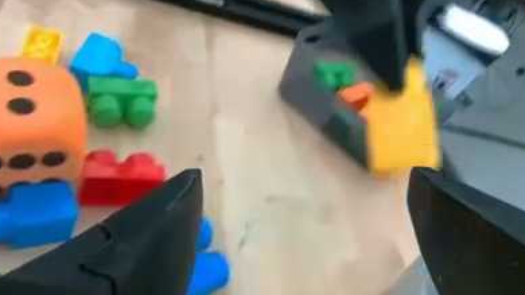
> Which half of the photo, left or right, would you crop off to keep the yellow block at <401, 136>?
Left.
> If image x increased to the left instead, would the x of the long blue block at <96, 61> minus the x of the yellow block at <401, 136> be negative or positive?
Positive.
